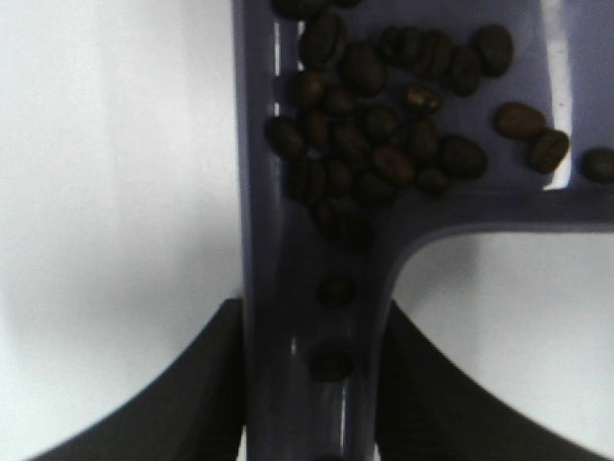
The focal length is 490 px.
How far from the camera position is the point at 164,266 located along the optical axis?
12.2 cm

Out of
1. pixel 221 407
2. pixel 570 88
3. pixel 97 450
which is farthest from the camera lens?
pixel 570 88

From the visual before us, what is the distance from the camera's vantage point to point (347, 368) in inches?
4.84

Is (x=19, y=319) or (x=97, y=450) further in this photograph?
(x=19, y=319)

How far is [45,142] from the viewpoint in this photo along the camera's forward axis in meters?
0.113

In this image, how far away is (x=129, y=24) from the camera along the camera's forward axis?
106 millimetres

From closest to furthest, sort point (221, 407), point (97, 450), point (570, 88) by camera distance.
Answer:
point (97, 450) → point (221, 407) → point (570, 88)

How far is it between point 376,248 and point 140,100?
0.213 feet

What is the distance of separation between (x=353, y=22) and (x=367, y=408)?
93 mm

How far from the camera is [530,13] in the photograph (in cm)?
11.2

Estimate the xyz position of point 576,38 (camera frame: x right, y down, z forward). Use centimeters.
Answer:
(6.4, -4.5, 11.4)

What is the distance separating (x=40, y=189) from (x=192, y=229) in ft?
0.120

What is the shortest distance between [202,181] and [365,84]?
4.4cm

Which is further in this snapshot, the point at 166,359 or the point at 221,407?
the point at 166,359

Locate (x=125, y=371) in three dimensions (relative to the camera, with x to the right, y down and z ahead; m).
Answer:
(-0.048, 0.037, 0.131)

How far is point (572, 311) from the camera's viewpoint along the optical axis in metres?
0.126

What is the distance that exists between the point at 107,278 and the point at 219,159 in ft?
0.136

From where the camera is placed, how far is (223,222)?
4.71 inches

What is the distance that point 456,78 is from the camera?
109 millimetres

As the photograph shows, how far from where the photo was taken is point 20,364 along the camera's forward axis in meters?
0.128

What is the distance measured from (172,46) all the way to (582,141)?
0.327 feet

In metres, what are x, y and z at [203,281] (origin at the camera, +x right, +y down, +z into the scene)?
(-0.026, 0.013, 0.124)
